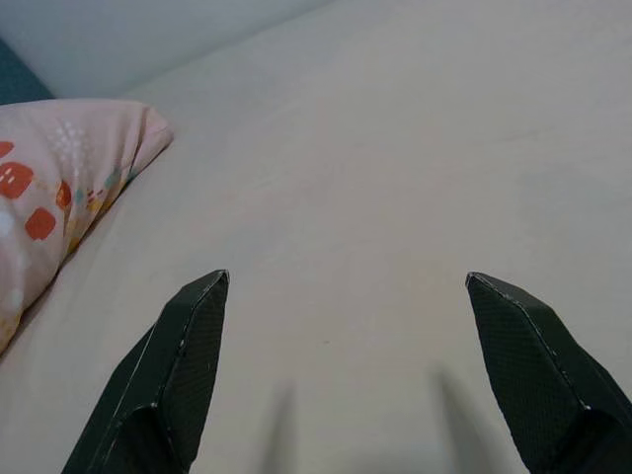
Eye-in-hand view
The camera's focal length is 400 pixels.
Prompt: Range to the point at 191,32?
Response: 842 millimeters.

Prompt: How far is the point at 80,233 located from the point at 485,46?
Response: 476 millimeters.

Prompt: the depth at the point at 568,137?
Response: 256 millimeters.

